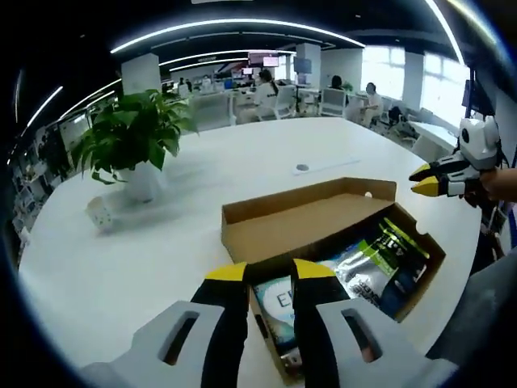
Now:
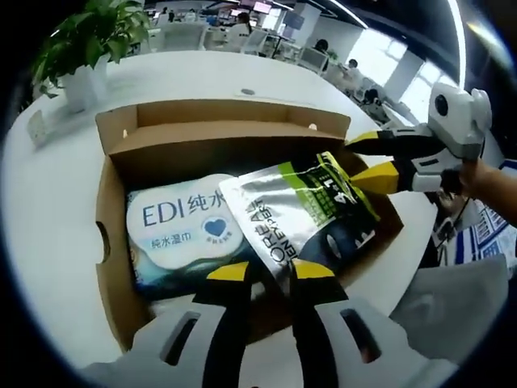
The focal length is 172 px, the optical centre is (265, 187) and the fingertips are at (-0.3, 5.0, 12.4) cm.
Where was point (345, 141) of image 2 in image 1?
[395, 204]
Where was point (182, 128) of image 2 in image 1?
[267, 221]
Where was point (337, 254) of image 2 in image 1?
[402, 290]
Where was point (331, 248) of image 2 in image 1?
[398, 288]
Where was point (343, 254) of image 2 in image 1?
[406, 289]
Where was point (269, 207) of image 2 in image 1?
[358, 274]
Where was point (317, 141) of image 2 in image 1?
[378, 214]
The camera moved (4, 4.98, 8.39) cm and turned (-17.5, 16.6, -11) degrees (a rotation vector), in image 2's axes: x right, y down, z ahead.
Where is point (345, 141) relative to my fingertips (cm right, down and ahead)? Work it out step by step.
Same point in image 1: (395, 204)
Lens distortion: too large to triangulate
Estimated depth: about 22.6 cm
Right of the camera: about 11.6 cm
Down from the camera: about -6.7 cm
Offset = (right, down, depth) - fingertips = (11.6, -6.7, 22.6) - (-0.3, 5.0, 12.4) = (11.9, -11.7, 10.2) cm
Is that point where the fingertips would close? no
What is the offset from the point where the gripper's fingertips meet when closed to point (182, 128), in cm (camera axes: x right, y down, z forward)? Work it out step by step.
Same point in image 1: (267, 221)
Lens distortion: too large to triangulate
Estimated depth: about 20.8 cm
Right of the camera: about -11.6 cm
Down from the camera: about -8.1 cm
Offset = (right, down, depth) - fingertips = (-11.6, -8.1, 20.8) - (-0.3, 5.0, 12.4) = (-11.3, -13.1, 8.4) cm
Is that point where the fingertips would close? no
